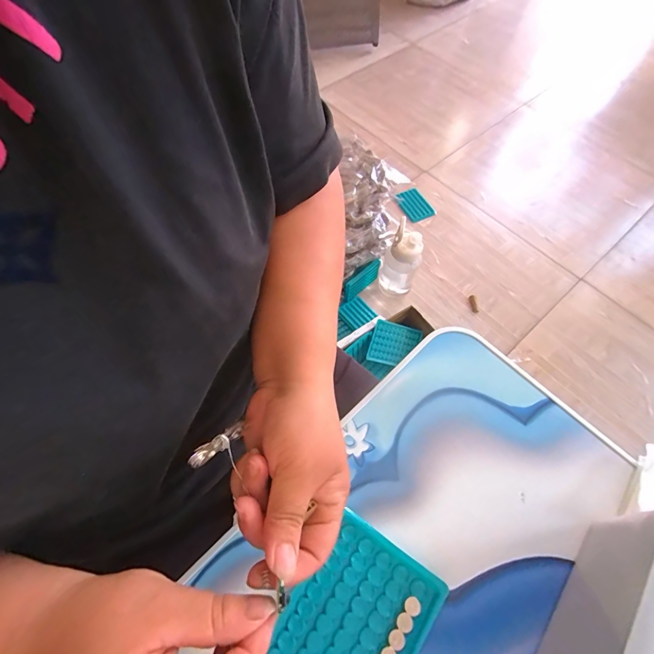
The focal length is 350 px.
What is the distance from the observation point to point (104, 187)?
158 millimetres

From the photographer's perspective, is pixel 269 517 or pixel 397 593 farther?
pixel 397 593

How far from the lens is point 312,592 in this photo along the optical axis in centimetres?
26.2

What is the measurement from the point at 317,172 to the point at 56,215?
18.5 centimetres

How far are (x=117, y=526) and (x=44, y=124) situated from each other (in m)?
0.24

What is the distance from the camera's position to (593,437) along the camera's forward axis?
1.048 feet

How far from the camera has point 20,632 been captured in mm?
167

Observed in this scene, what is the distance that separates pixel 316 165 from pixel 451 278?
32.64 inches

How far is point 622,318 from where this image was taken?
3.208 feet

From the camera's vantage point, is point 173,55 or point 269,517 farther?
point 269,517

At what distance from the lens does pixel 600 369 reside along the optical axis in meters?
0.91

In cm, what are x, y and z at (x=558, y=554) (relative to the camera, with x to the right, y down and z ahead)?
(18.1, 17.8, 27.8)

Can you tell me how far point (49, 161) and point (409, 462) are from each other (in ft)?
1.02

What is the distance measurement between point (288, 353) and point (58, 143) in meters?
0.16

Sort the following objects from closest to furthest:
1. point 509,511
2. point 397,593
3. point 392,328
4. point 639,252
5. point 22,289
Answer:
point 22,289
point 397,593
point 509,511
point 392,328
point 639,252

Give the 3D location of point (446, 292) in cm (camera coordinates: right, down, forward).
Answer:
(33.8, -9.7, 100.2)

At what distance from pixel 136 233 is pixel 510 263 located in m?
1.09

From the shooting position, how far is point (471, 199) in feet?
3.82

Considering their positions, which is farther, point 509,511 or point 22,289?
point 509,511

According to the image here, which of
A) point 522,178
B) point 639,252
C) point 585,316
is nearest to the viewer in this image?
point 585,316

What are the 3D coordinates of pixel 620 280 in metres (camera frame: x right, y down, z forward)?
(0.864, -0.137, 1.043)

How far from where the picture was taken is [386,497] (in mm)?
293

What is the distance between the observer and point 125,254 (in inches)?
6.87
